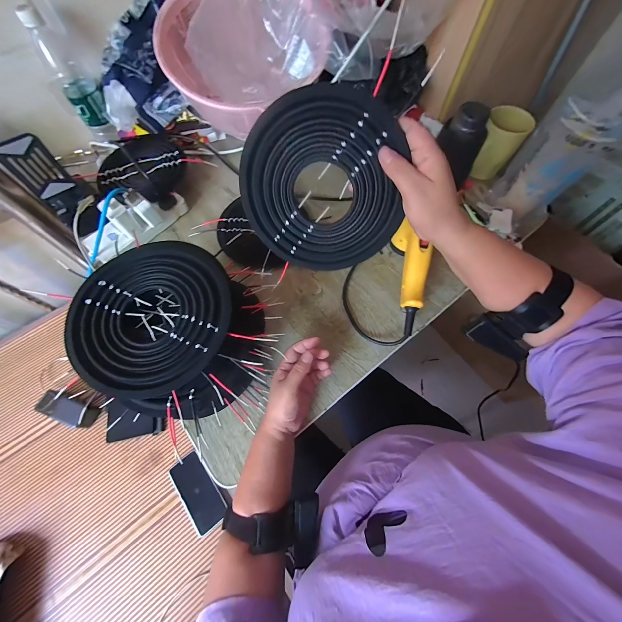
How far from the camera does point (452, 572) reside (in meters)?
0.179

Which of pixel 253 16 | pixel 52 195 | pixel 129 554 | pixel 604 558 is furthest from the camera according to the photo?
pixel 129 554

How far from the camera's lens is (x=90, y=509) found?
622 millimetres

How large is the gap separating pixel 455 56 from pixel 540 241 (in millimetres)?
614

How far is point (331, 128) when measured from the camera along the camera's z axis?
25.5 centimetres

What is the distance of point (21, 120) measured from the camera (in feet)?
1.742

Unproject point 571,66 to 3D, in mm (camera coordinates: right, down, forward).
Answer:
(881, -829, 895)

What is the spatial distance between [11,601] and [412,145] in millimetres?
1039

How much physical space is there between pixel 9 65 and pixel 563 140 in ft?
3.120

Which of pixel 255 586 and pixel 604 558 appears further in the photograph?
pixel 255 586

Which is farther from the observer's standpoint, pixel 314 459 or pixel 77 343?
pixel 314 459

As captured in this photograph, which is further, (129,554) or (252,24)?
(129,554)

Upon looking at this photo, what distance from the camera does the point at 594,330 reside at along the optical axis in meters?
0.236

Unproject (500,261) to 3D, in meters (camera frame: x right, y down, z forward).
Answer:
(0.194, -0.050, 0.270)

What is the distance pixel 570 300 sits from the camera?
269mm

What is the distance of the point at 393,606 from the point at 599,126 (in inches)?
24.79

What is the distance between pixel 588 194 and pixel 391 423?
4.281 feet

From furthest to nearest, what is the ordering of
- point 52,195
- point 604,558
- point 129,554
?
point 129,554, point 52,195, point 604,558

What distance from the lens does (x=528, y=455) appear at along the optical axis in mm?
217

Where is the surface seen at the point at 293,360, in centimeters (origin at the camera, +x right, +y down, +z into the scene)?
(-2.5, 7.1, 37.6)

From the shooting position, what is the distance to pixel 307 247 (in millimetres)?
333

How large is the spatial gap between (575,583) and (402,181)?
0.298 m

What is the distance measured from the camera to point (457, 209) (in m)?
0.254
